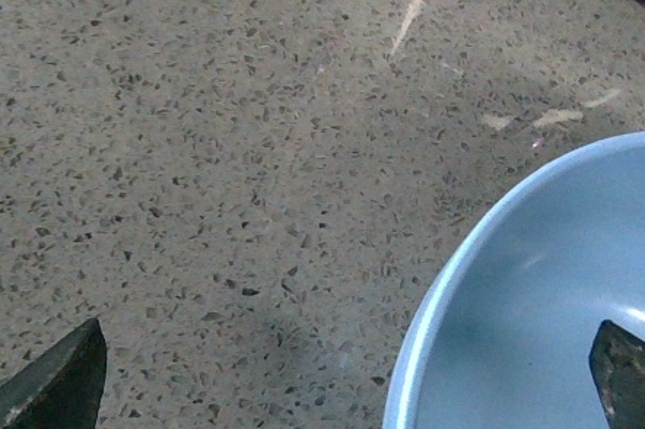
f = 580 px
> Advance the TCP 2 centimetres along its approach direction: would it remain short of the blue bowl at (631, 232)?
Yes
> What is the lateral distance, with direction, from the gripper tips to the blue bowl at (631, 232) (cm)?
Around 7.3 centimetres to the right.
